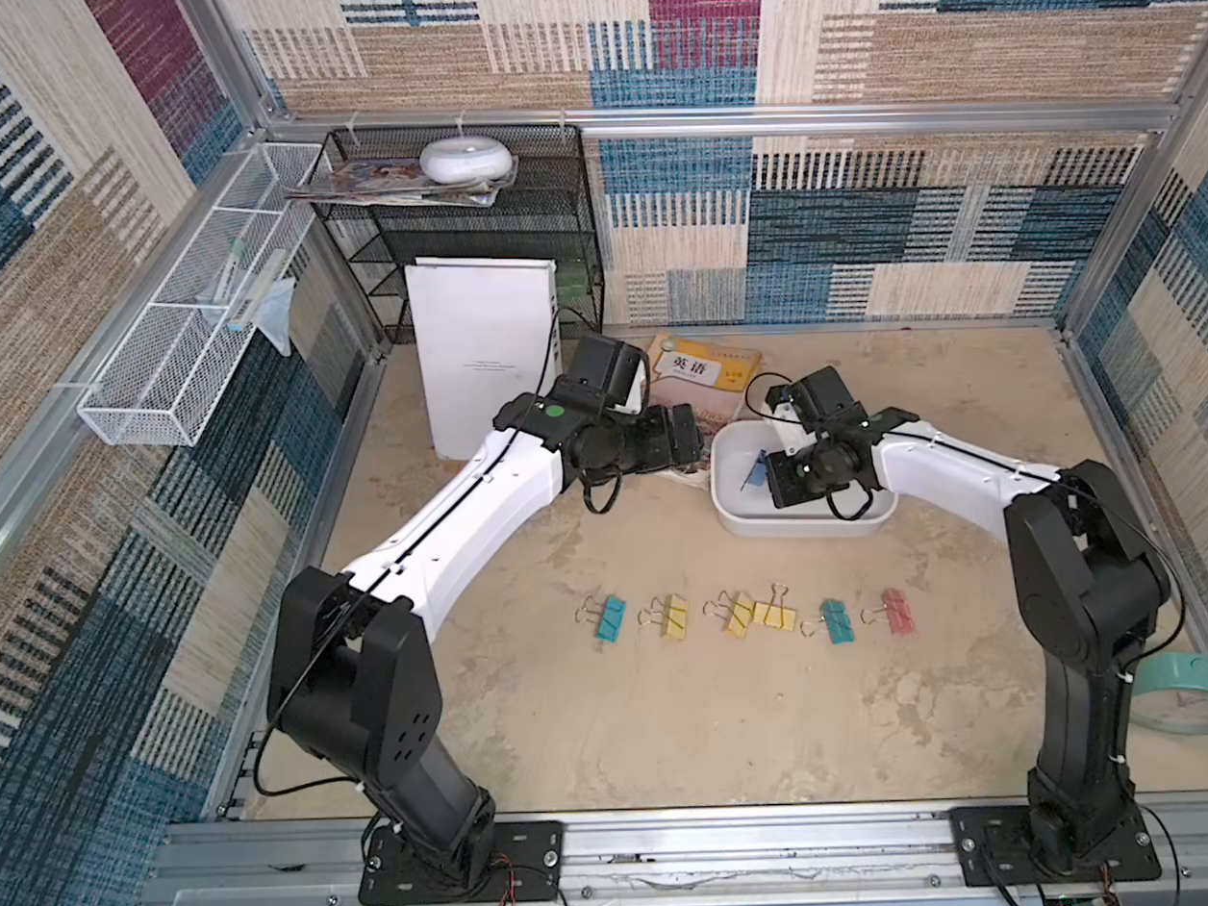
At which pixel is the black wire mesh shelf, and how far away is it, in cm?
(543, 213), 110.0 cm
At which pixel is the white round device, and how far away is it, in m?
(462, 160), 0.879 m
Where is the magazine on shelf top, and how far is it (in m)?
(402, 181), 0.920 m
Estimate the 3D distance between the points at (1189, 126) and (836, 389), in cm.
62.4
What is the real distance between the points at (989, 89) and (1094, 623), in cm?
72.2
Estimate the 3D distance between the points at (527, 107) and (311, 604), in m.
0.719
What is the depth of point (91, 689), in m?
0.685
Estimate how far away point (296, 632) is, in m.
0.452
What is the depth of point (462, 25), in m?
0.867
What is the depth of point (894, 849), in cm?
76.7
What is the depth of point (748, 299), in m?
1.233
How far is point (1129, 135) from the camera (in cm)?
100.8
